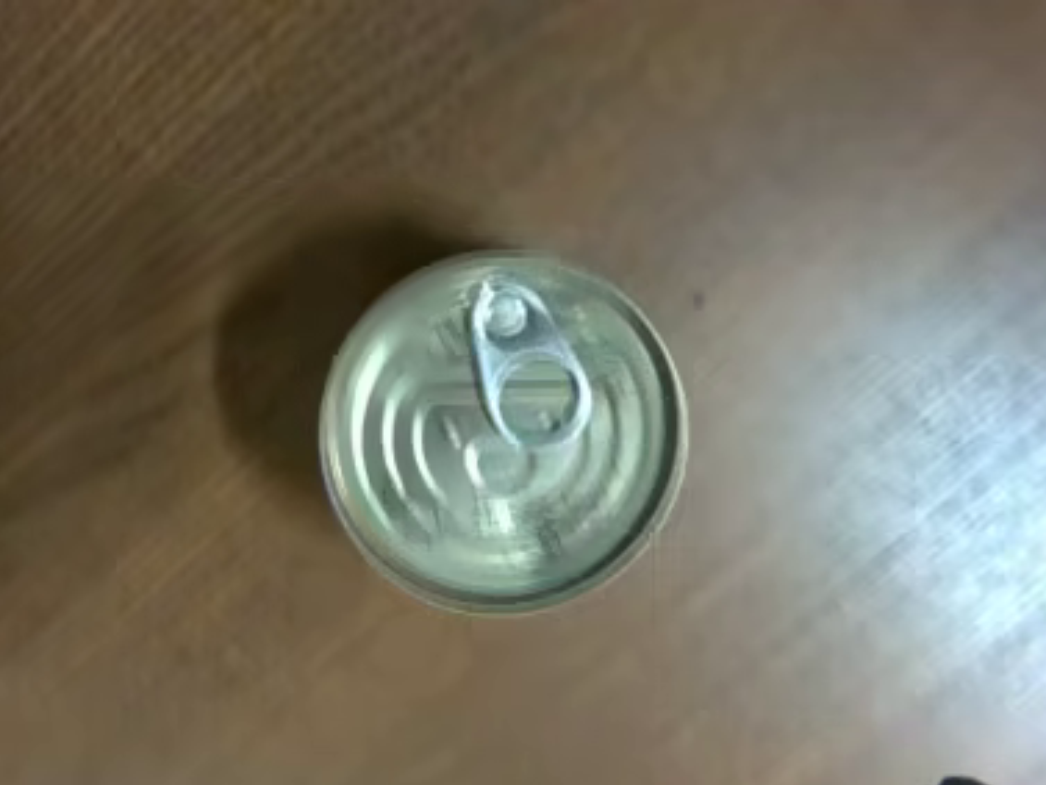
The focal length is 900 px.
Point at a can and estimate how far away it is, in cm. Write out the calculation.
Location: (506, 403)
Edges: (320, 432), (686, 432)
Apparent size = 686 − 320 = 366 px
Real size ≈ 7.6 cm
Distance from the camera = focal length × real size / apparent size = 900 × 7.6 / 366 = 18.7 cm
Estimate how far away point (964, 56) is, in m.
0.202
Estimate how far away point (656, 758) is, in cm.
24.7
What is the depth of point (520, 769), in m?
0.246
